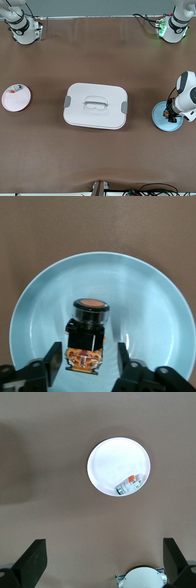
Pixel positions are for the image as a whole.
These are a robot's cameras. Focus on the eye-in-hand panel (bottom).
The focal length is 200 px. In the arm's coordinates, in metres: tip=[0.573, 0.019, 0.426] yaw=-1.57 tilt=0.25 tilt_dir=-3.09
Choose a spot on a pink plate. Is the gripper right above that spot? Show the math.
Pink plate: at (112, 461)
Going straight down, the gripper lands at: (110, 436)
Gap right in the image ≈ 0.002 m
Gap up in the image ≈ -0.073 m
Image right, in the arm's axes = (cos(yaw), sin(yaw)) = (cos(-1.57), sin(-1.57)) = (0.001, -1.000)
Image up, in the arm's axes = (-sin(yaw), cos(yaw)) = (1.000, 0.001)
Move = gap right × image right + gap up × image up = 0.002 × (0.001, -1.000) + (-0.073) × (1.000, 0.001) = (-0.073, -0.002) m
Target = tip + move = (0.573, 0.019) + (-0.073, -0.002) = (0.500, 0.017) m
Distance to move = √((-0.073)² + (-0.002)²) = 0.073 m
Lined up (within 0.02 m)? 0.073 ≥ 0.02, so no
